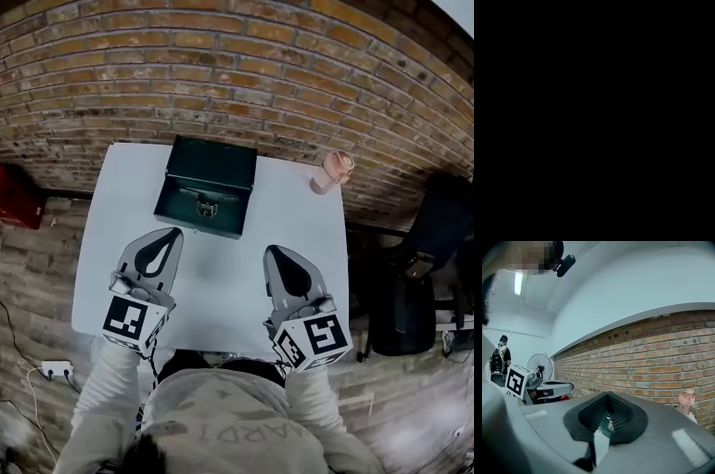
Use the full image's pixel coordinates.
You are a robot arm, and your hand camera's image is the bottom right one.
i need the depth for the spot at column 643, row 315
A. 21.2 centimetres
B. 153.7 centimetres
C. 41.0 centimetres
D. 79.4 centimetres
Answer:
C
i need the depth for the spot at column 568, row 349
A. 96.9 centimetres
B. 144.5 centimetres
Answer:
B
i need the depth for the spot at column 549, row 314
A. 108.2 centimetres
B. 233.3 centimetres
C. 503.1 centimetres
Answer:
B
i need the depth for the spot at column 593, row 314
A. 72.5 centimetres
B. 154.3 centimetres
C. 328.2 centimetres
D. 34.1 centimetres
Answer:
A
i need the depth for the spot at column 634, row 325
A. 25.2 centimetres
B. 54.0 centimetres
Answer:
B
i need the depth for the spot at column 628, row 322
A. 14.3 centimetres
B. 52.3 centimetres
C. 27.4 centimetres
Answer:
B
